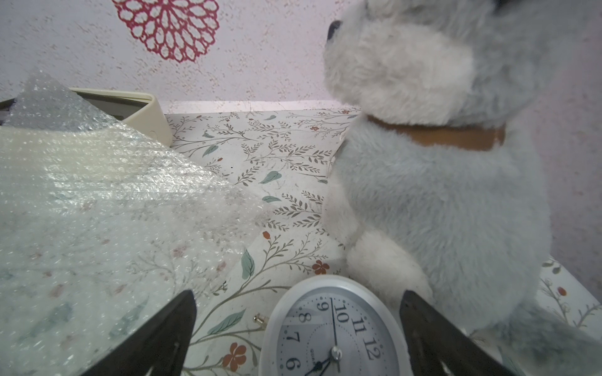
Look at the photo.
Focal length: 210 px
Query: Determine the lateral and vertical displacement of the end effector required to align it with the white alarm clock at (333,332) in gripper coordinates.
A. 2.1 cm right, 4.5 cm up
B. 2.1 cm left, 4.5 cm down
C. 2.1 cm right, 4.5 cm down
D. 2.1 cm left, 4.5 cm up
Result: C
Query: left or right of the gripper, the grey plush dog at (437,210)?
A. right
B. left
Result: A
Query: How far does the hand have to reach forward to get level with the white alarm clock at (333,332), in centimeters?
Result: 1.5 cm
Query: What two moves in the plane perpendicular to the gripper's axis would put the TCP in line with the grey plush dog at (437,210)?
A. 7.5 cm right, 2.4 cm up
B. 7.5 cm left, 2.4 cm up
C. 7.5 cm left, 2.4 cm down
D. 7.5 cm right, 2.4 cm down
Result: A
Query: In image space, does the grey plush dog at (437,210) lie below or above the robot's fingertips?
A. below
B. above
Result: B
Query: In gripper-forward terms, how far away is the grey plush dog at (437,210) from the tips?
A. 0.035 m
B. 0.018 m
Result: A
